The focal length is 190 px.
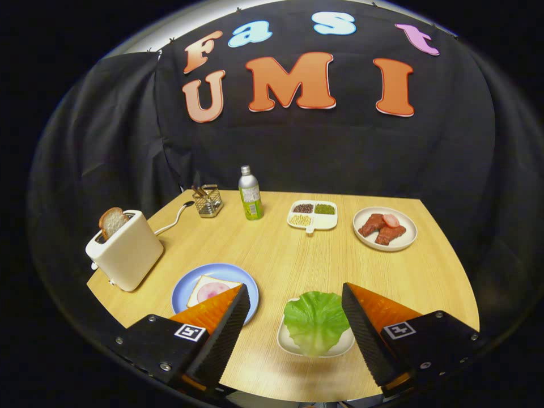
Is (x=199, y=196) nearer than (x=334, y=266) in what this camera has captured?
No

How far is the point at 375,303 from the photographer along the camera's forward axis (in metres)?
0.089

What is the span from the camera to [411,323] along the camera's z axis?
51 mm

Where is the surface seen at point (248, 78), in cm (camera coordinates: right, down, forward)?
(-12.8, -63.1, 63.4)

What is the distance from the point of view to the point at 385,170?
25.55 inches

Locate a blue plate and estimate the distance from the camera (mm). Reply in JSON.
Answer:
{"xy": [224, 271], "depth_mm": 395}

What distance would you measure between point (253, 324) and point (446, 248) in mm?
545

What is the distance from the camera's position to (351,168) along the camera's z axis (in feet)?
2.319

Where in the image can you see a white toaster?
[126, 250]

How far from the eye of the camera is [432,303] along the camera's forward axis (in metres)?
0.219

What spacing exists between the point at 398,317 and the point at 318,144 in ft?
2.425

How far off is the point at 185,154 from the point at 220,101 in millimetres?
478

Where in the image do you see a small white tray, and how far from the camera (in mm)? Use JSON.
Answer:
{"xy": [285, 342], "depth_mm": 226}

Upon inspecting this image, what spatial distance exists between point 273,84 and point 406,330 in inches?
33.61

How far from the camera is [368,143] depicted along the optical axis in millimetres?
623

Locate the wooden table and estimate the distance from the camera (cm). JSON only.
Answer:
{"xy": [291, 260], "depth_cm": 43.1}

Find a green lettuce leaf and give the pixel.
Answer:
(316, 321)

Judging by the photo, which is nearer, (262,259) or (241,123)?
(262,259)

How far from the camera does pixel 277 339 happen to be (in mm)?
226

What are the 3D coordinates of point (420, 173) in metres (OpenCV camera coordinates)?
(0.615, -0.160, 0.588)

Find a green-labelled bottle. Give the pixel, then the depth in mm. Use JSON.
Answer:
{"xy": [250, 193], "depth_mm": 567}

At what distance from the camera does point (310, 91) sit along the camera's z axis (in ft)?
1.926

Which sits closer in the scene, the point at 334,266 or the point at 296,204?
the point at 334,266
